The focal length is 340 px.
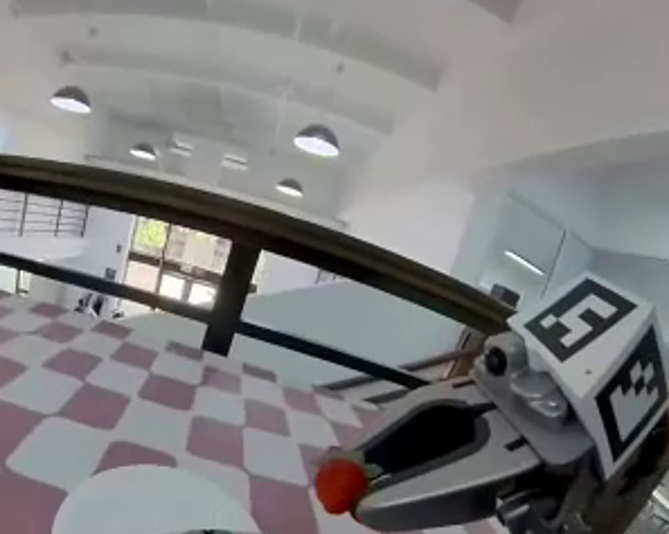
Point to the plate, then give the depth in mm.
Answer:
(145, 512), 170 mm

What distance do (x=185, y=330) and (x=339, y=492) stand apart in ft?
1.846

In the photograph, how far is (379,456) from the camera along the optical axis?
202mm

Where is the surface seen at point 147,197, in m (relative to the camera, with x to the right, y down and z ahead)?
(-0.322, -0.143, 0.568)

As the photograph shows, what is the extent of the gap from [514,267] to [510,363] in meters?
3.939

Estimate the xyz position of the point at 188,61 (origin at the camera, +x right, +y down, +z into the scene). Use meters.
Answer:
(-1.659, -2.803, 4.147)

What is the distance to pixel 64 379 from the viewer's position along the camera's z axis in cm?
28.8

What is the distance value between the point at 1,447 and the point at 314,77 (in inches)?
186.98

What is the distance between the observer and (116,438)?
24.0 centimetres

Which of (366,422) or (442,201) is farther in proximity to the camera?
(442,201)

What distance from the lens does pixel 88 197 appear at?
550 mm

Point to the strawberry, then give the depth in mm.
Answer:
(343, 481), 167 mm

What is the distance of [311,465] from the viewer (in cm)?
34.9

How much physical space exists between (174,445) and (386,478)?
0.219 metres

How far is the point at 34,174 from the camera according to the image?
0.513 m

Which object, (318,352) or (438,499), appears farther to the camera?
(318,352)

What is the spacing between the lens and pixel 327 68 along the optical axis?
406.6cm

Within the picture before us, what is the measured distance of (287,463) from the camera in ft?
1.084

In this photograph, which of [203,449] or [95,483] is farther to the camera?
[203,449]
